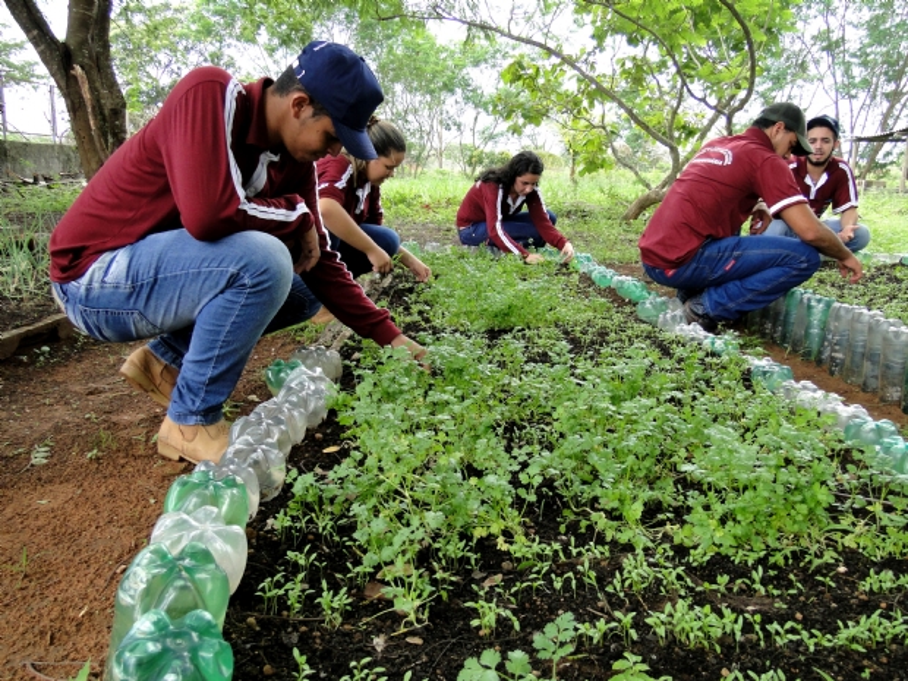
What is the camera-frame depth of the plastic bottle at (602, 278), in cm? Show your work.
Edges: (591, 272), (611, 284)
Physical span parallel to the image plane ≈ 18.4 cm
Span in the image = √((611 − 591)² + (284 − 272)²) = 23 px
Focal length ≈ 660 px
Distance = focal length × physical span / span in the image = 660 × 18.4 / 23 = 528.0 cm
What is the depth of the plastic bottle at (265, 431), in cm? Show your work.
Edges: (231, 428), (292, 441)
Physical span parallel to the image plane ≈ 20.4 cm
Span in the image = √((292 − 231)² + (441 − 428)²) = 62 px
Distance = focal length × physical span / span in the image = 660 × 20.4 / 62 = 217.2 cm
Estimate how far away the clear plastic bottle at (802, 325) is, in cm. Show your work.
Edges: (808, 293), (793, 352)
Physical span parallel to the image plane ≈ 36.8 cm
Span in the image = √((808 − 793)² + (352 − 293)²) = 61 px
Distance = focal length × physical span / span in the image = 660 × 36.8 / 61 = 398.2 cm
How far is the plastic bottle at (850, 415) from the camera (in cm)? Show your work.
Edges: (836, 424), (867, 411)
Physical span parallel to the image plane ≈ 12.8 cm
Span in the image = √((867 − 836)² + (424 − 411)²) = 34 px
Distance = focal length × physical span / span in the image = 660 × 12.8 / 34 = 248.5 cm
